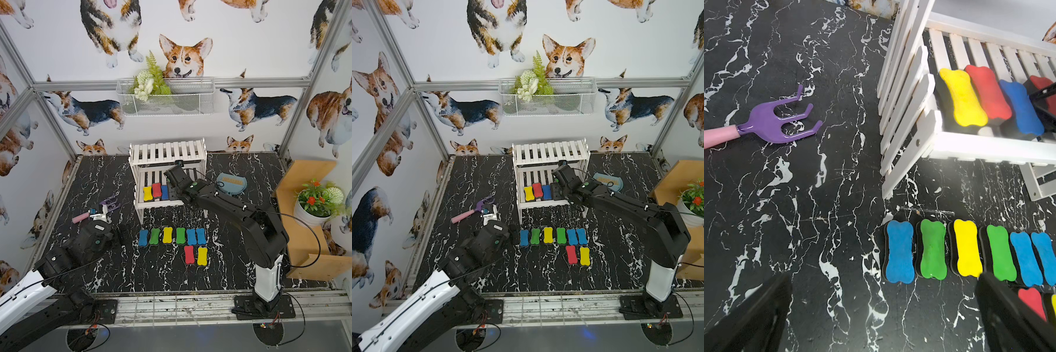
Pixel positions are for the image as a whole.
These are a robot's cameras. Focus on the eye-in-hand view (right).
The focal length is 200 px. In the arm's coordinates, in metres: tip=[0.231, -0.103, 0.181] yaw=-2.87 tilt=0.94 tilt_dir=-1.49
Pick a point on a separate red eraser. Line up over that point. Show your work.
Separate red eraser: at (1051, 97)
Spot straight below the gripper: (849, 277)
Offset right in the image ≈ 0.204 m
Offset up in the image ≈ 0.176 m
Image right, in the arm's axes = (cos(yaw), sin(yaw)) = (cos(-2.87), sin(-2.87)) = (-0.963, -0.268)
Image up, in the arm's axes = (-sin(yaw), cos(yaw)) = (0.268, -0.963)
Move = offset right × image right + offset up × image up = 0.204 × (-0.963, -0.268) + 0.176 × (0.268, -0.963) = (-0.149, -0.224) m
New position = tip + move = (0.231, -0.103) + (-0.149, -0.224) = (0.082, -0.327) m
Length of the move = √((-0.149)² + (-0.224)²) = 0.269 m
Lined up to begin with (within 0.02 m)? 0.269 ≥ 0.02, so no
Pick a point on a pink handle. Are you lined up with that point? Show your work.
Pink handle: at (731, 134)
Spot straight below the gripper: (849, 277)
Offset right in the image ≈ -0.173 m
Offset up in the image ≈ 0.163 m
Image right, in the arm's axes = (cos(yaw), sin(yaw)) = (cos(-2.87), sin(-2.87)) = (-0.963, -0.268)
Image up, in the arm's axes = (-sin(yaw), cos(yaw)) = (0.268, -0.963)
Move = offset right × image right + offset up × image up = -0.173 × (-0.963, -0.268) + 0.163 × (0.268, -0.963) = (0.210, -0.111) m
New position = tip + move = (0.231, -0.103) + (0.210, -0.111) = (0.441, -0.214) m
Length of the move = √(0.210² + (-0.111)²) = 0.238 m
Lined up (within 0.02 m)? 0.238 ≥ 0.02, so no
